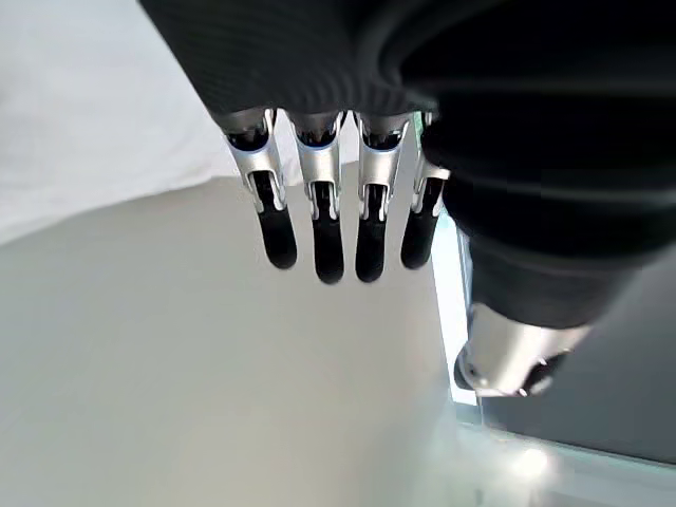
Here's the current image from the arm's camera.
Prompt: distance camera the spot at pixel (418, 397)
[centimeters] Answer in a sentence.
Response: The z-distance from the camera to the spot at pixel (418, 397) is 113.7cm.

Prompt: Tell me how far into the scene the spot at pixel (135, 258) sits, measured from the camera. [centimeters] Answer in a sentence.
Response: The range from the camera to the spot at pixel (135, 258) is 51.4cm.

Prompt: If you measured from the camera, would the spot at pixel (370, 412) or the spot at pixel (151, 348) be closer? Answer in a sentence.
Response: When the spot at pixel (370, 412) and the spot at pixel (151, 348) are compared by distance to the camera, the closer is the spot at pixel (151, 348).

